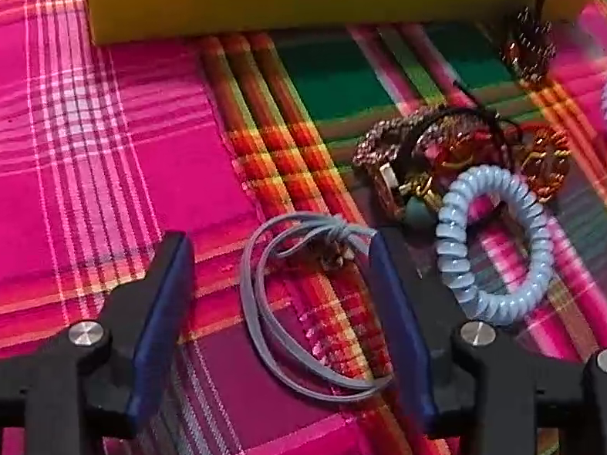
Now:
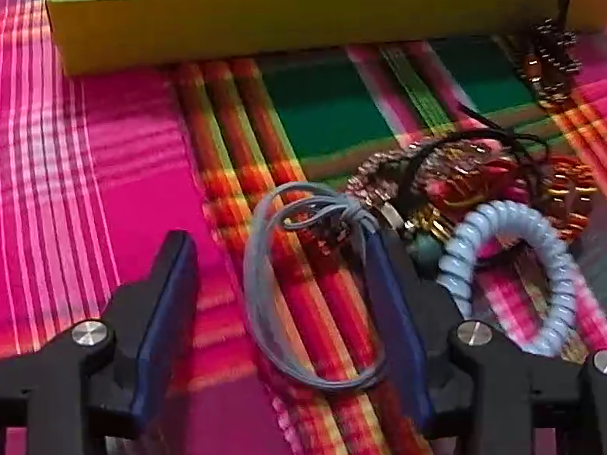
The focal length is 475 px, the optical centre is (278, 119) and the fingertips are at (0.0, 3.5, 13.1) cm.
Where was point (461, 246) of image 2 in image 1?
[452, 212]
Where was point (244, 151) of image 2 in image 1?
[265, 113]
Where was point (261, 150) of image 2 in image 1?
[280, 113]
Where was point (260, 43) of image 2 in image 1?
[273, 20]
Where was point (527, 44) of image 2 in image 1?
[507, 30]
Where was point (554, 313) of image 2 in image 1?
[535, 267]
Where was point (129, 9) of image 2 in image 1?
out of view
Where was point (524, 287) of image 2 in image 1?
[511, 236]
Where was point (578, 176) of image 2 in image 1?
[556, 141]
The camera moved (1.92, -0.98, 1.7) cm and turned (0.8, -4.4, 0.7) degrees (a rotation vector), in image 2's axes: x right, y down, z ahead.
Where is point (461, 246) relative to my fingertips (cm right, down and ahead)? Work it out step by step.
In image 1: (452, 212)
Lens distortion: too large to triangulate
Depth ≈ 11.9 cm
Right of the camera ≈ 5.0 cm
Down from the camera ≈ 3.4 cm
Offset = (right, down, depth) - fingertips = (5.0, 3.4, 11.9) - (0.0, 3.5, 13.1) = (5.0, -0.1, -1.2) cm
Would the fingertips close on that exact spot? maybe
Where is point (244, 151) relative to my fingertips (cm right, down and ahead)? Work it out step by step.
In image 1: (265, 113)
Lens distortion: small
Without the rotation = (265, 113) rotated by (-0.8, 4.4, -0.7) degrees = (301, 120)
Parallax in x = 301 - 244 = 57 px
Pixels from centre = 301 - 278 = 23 px
Depth = (focal length × move right - pixels from centre × move ahead) / parallax = (475 × 1.92 - 23 × 1.7) / 57 = (912 - 39.1) / 57 = 872.9 / 57 = 15.3 cm
Right of the camera = (x - centre x) × depth / focal length = (244 - 278) × 15.3 / 475 = -1.1 cm
Down from the camera = (y - centre y) × depth / focal length = (151 - 119) × 15.3 / 475 = 1.0 cm
Offset = (right, down, depth) - fingertips = (-1.1, 1.0, 15.3) - (0.0, 3.5, 13.1) = (-1.1, -2.5, 2.2) cm
Would the fingertips close on that exact spot? no
